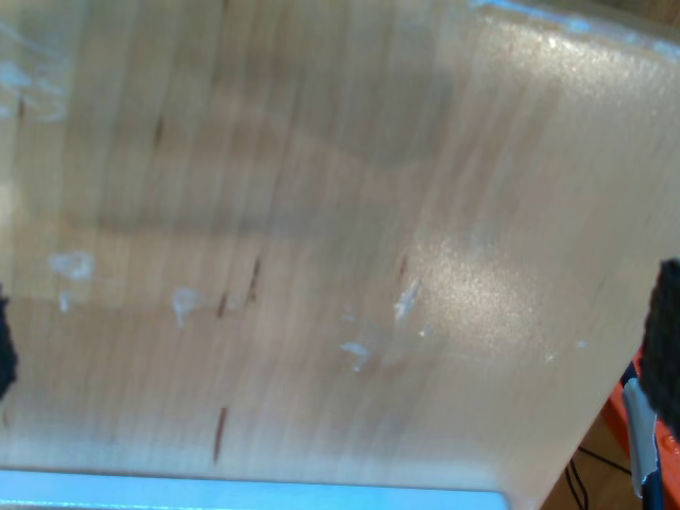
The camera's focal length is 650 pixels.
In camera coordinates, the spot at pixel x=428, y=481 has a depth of 0.160 metres.
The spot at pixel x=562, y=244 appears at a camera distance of 0.128 metres.
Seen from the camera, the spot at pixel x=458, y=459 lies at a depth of 0.157 metres.
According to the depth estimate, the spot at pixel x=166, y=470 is 0.143 metres from the camera.
